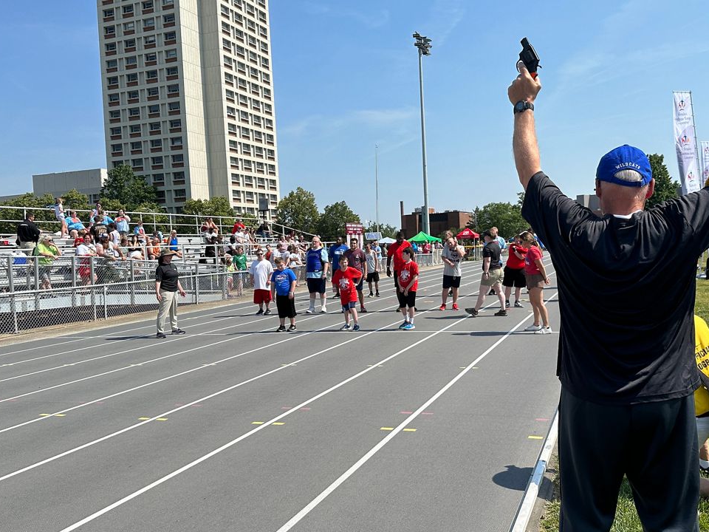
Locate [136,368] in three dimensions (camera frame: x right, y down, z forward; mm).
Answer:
(-3519, 1660, 10793)

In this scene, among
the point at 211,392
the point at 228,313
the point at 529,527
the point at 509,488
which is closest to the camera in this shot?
the point at 529,527

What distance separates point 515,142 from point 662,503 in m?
1.37

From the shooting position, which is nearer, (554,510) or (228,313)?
(554,510)

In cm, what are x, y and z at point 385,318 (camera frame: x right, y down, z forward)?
(77, 130, 1622)

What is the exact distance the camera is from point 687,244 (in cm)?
207

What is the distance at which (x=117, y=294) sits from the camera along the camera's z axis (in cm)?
2030

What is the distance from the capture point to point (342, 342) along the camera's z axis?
12378 mm

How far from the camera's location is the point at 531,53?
97.8 inches

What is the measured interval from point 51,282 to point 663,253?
59.8ft

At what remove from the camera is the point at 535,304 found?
1229cm

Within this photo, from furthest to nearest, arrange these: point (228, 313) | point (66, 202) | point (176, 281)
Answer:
1. point (66, 202)
2. point (228, 313)
3. point (176, 281)

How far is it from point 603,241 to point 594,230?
50mm

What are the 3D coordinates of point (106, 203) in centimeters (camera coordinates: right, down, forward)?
(-2790, -705, 7531)

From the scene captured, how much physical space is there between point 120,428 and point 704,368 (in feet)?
18.7

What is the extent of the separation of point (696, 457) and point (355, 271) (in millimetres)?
12362

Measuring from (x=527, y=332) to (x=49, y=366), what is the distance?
8651 mm

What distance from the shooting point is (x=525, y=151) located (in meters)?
2.39

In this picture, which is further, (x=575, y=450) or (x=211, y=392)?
(x=211, y=392)

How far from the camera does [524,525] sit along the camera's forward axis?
3875mm

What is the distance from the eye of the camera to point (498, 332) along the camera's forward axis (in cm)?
1246

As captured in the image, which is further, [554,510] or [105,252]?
[105,252]

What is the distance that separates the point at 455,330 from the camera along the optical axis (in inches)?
519
